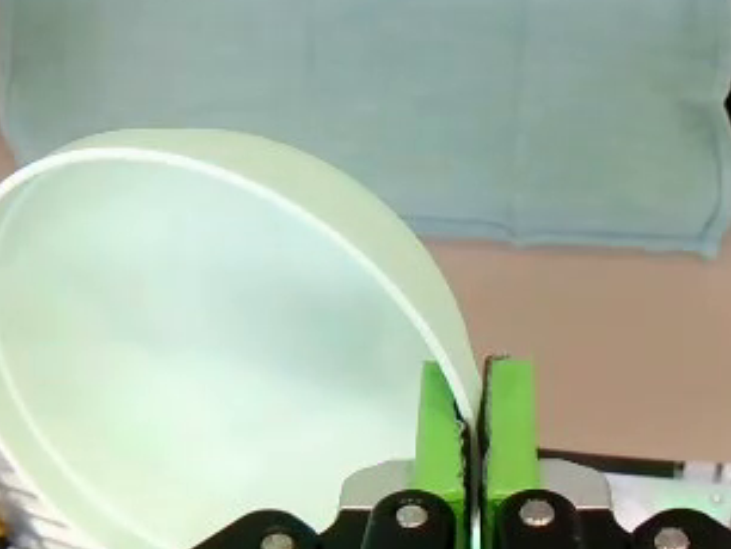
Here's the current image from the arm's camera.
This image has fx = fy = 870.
depth gap the surface at column 56, row 15 vs the surface at column 679, row 137	83 mm
depth reading for the surface at column 44, row 447	194 mm
the surface at column 591, row 270 depth value	440 mm
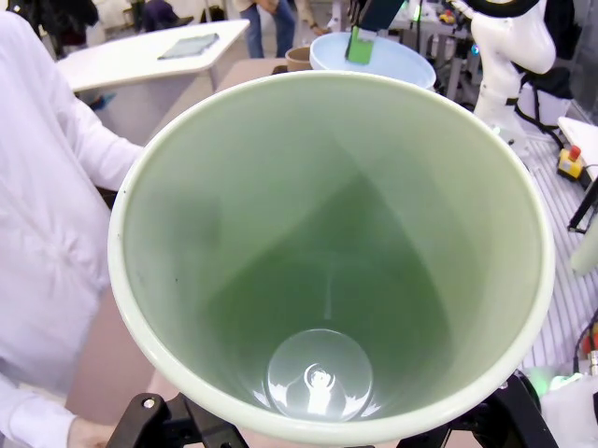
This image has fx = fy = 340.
depth gap the surface at column 159, row 126 vs the surface at column 235, row 25	1055 mm
depth reading for the surface at column 484, row 90	788 mm
the surface at column 116, row 124 depth value	2497 mm
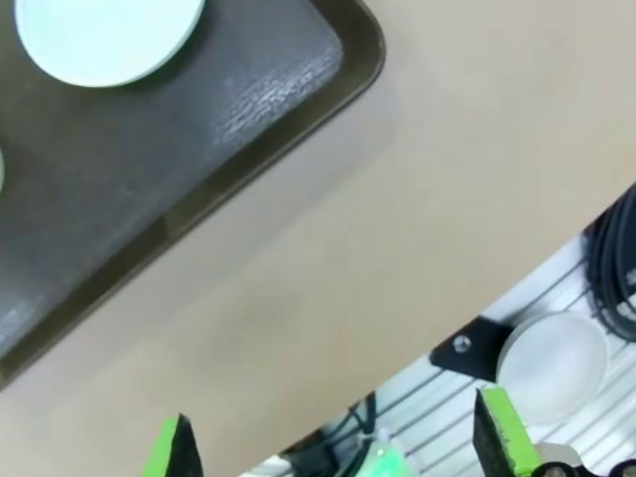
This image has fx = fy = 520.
depth reading for the surface at column 458, row 246	327 mm
the surface at column 249, row 364 depth value	343 mm
